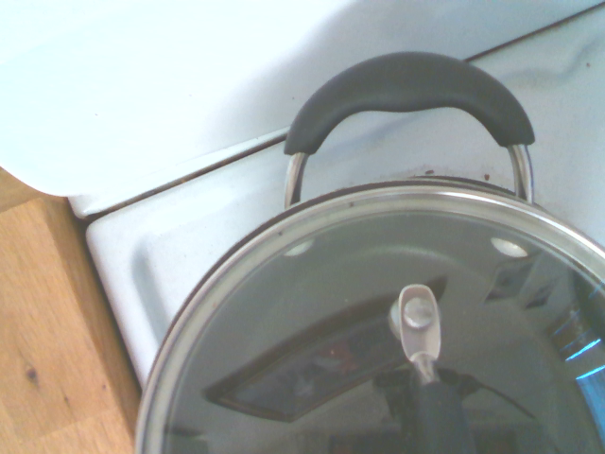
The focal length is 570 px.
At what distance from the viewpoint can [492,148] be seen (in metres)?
0.289

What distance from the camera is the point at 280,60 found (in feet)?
0.785

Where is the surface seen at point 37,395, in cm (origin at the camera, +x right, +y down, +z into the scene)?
(-12.7, 8.3, 27.6)

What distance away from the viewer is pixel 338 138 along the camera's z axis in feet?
0.954

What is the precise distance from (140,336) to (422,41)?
19.8 cm

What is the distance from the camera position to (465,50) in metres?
0.279

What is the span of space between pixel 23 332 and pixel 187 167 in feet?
0.366

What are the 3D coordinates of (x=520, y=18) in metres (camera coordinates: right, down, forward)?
(0.103, -0.097, 0.275)

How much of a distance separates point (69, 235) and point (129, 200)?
34 mm

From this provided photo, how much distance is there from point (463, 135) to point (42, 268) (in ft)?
0.714

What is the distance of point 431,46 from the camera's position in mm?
267

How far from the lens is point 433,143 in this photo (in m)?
0.290

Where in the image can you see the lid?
(312,312)

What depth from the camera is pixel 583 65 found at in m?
0.286

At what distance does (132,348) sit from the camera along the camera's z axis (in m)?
0.292
